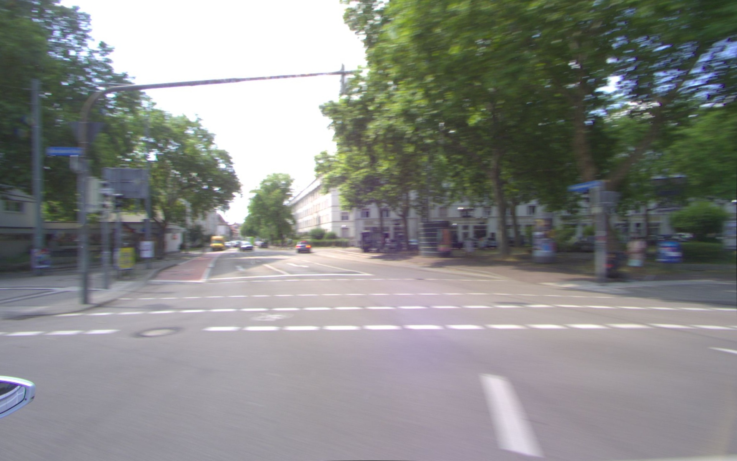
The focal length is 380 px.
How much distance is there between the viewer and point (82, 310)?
901 cm

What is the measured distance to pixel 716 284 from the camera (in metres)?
11.9

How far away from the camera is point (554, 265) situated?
20496mm

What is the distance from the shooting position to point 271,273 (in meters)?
18.1

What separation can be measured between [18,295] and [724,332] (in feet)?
56.0

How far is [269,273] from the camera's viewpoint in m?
18.2

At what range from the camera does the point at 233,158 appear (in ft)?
155

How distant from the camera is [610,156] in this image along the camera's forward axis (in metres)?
24.6

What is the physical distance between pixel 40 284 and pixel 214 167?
110 ft

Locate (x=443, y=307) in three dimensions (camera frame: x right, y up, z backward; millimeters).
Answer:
(1680, -1505, -8452)

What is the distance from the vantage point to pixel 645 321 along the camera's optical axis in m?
6.82

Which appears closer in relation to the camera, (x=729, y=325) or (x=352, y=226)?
(x=729, y=325)

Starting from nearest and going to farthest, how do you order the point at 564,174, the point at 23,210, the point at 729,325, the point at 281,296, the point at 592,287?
the point at 729,325, the point at 281,296, the point at 592,287, the point at 564,174, the point at 23,210

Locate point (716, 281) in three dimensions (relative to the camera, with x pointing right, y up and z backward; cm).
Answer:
(1153, -141, -1251)

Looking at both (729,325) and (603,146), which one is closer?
(729,325)

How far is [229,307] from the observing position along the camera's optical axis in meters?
8.95

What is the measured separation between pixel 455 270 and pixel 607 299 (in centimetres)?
1054

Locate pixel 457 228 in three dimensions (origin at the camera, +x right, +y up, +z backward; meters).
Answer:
(16.65, 1.63, -71.04)

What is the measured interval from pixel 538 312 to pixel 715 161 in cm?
4205

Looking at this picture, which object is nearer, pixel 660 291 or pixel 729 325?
pixel 729 325

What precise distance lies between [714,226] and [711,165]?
33.9ft

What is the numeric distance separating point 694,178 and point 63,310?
5030 cm

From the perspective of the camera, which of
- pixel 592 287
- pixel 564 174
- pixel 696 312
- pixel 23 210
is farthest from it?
pixel 23 210
